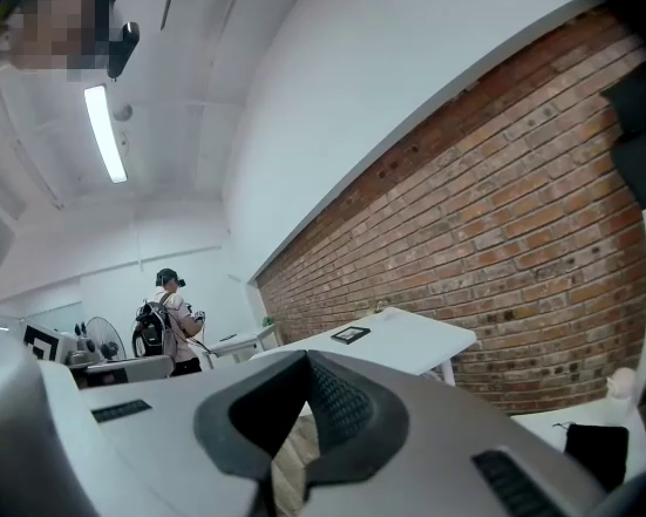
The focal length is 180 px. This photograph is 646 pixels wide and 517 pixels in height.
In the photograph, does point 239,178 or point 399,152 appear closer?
point 399,152

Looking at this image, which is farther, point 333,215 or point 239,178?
point 239,178

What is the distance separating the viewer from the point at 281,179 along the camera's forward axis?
3.954 ft

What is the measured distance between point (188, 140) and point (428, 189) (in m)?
2.571

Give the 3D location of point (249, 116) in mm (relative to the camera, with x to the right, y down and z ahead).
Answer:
(-730, -1469, 1445)

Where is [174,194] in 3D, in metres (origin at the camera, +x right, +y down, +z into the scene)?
(-2.437, -1.099, 2.268)

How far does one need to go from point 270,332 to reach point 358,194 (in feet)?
5.378

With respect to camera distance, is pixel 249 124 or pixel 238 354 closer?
pixel 249 124

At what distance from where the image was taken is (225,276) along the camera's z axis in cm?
242.9

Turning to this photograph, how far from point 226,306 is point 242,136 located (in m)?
2.229

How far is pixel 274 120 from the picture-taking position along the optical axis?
112.1 centimetres

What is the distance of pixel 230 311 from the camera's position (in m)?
2.281

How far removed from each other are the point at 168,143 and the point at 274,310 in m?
2.548

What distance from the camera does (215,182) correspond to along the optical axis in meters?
2.466

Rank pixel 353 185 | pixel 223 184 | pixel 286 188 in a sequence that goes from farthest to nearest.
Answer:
pixel 223 184 → pixel 286 188 → pixel 353 185

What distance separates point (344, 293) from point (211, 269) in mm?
2167

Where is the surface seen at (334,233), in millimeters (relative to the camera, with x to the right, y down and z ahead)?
(76, -159, 1128)

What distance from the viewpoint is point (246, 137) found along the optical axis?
1555 millimetres

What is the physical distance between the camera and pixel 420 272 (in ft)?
2.465

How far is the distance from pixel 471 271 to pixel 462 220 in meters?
0.197

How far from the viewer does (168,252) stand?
2.052 metres

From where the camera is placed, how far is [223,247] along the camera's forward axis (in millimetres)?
2552

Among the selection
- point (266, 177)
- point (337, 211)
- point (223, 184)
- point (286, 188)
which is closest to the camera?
point (337, 211)
